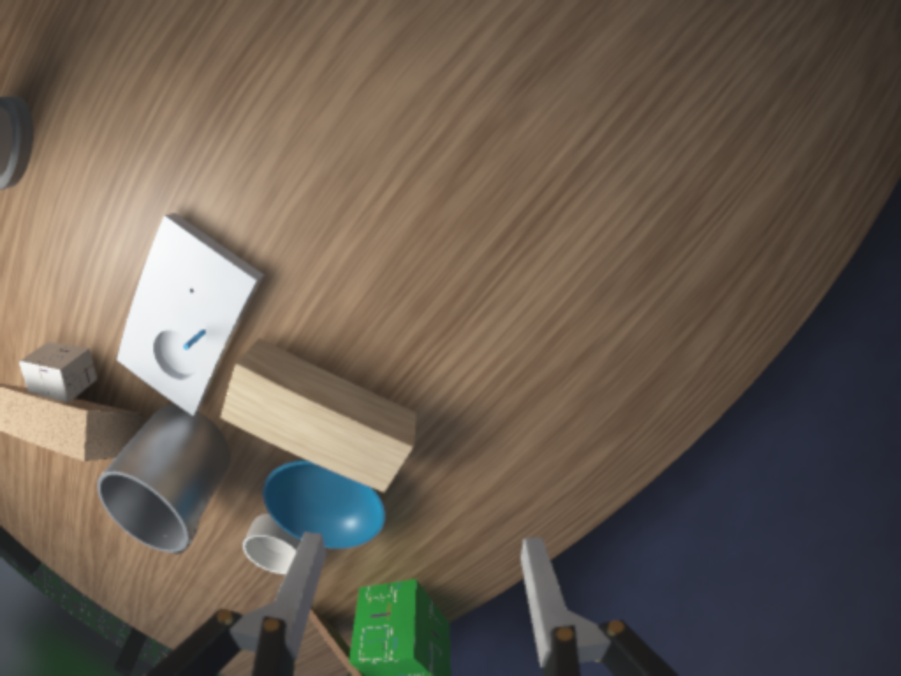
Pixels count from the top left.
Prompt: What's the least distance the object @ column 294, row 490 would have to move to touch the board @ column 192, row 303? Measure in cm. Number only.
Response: 8.3

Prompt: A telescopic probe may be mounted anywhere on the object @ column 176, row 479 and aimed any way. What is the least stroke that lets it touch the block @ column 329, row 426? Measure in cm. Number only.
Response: 5.3

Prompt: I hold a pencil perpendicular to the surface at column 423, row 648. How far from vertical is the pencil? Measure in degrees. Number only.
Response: 90

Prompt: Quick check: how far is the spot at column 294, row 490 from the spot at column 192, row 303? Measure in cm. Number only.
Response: 19.1

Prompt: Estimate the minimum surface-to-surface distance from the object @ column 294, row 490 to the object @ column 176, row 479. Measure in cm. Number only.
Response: 4.2

